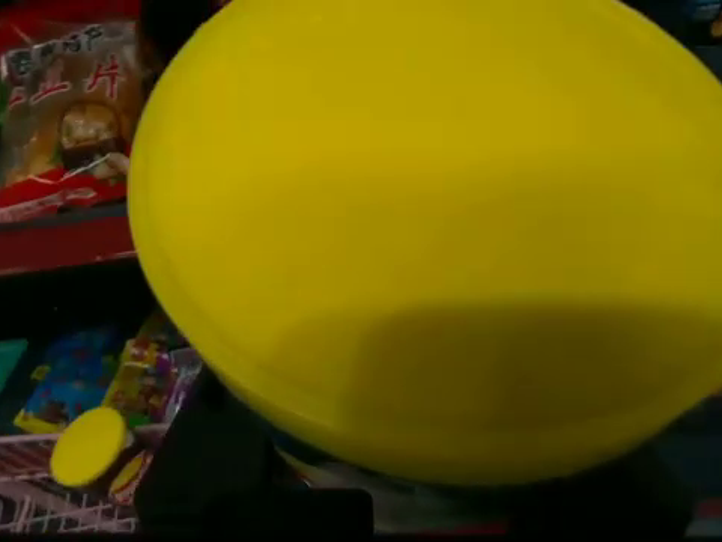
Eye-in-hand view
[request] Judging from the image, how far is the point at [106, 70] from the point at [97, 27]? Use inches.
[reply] Best guess: 2.4 in.
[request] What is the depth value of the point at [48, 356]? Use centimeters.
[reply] 87.2 cm, roughly.
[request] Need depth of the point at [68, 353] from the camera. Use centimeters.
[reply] Maybe 86.9 cm.
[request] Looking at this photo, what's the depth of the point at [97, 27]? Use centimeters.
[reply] About 51.2 cm from the camera.
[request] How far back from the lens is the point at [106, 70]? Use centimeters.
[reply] It's 49.2 cm away.
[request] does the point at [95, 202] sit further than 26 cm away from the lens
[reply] yes
